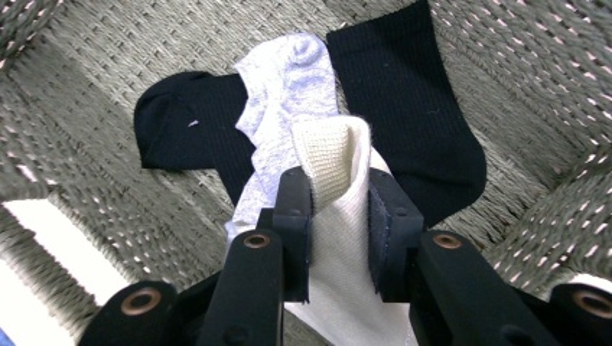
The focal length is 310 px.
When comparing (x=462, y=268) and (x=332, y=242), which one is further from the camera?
(x=332, y=242)

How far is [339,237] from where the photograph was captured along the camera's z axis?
3.74 inches

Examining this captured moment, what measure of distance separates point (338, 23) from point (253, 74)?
0.077 meters

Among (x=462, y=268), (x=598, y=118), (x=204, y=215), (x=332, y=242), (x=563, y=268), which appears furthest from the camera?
(x=204, y=215)

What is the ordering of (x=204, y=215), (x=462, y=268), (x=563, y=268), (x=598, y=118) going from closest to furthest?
(x=462, y=268)
(x=563, y=268)
(x=598, y=118)
(x=204, y=215)

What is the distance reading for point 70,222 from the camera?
0.176 meters

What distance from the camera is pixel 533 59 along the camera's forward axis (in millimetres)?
184

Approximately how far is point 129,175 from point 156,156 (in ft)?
0.125

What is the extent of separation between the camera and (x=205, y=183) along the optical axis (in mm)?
242

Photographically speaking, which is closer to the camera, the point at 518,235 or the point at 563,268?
the point at 563,268

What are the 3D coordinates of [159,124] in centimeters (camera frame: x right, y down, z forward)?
(-10.9, -3.7, 23.4)

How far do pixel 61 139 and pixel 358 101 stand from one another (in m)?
0.232

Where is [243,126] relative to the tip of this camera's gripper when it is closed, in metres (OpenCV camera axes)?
(-0.051, -0.041, 0.103)

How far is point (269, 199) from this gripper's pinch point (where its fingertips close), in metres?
0.101

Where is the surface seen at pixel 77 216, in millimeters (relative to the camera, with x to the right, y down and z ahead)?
(-133, 25, 182)

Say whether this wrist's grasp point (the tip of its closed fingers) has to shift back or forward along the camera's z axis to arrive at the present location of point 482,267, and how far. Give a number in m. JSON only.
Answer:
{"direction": "back", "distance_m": 0.048}

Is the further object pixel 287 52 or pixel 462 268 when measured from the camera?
pixel 287 52

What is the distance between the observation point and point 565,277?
14.9 centimetres

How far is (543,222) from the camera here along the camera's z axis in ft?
0.630

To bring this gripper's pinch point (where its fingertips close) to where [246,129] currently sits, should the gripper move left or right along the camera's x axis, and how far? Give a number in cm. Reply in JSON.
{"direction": "left", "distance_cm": 4.9}

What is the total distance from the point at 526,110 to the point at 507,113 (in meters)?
0.013

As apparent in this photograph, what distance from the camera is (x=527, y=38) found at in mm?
174

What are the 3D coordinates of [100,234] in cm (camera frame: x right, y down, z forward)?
(-12.1, 3.6, 18.5)

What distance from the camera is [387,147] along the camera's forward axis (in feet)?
0.719

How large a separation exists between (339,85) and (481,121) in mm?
103

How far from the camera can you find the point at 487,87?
0.220m

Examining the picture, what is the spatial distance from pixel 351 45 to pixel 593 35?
0.131 metres
